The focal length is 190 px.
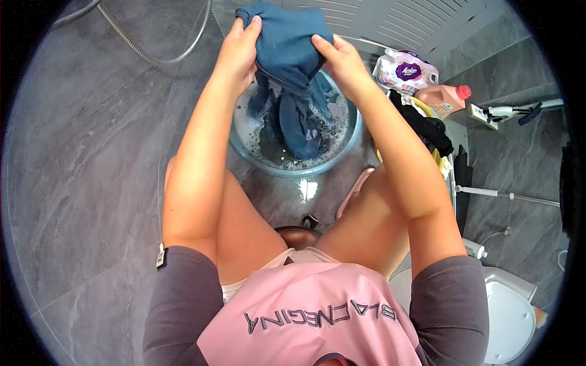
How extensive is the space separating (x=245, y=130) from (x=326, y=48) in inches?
18.44

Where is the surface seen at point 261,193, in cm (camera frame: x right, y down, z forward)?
(-10.8, 1.2, 76.2)

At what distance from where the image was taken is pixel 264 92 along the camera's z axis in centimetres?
59.7

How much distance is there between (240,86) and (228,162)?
0.537 metres

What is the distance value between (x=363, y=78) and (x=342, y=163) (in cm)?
54.5

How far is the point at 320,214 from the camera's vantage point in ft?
2.459

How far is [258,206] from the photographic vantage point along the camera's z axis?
0.763 metres

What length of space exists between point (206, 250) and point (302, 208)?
0.531 metres

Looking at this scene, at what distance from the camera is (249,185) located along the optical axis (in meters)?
0.757

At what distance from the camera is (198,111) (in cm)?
20.8

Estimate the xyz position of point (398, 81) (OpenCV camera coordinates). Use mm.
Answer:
(501, -501, 644)

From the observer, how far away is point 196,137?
0.701 ft

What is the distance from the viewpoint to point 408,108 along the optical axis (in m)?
0.548

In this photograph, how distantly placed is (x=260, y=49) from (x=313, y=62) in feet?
0.270

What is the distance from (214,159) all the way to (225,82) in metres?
0.103

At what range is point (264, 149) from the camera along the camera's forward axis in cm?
64.0

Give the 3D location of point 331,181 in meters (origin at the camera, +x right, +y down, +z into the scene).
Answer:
(0.175, -0.038, 0.756)

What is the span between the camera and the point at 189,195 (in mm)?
225
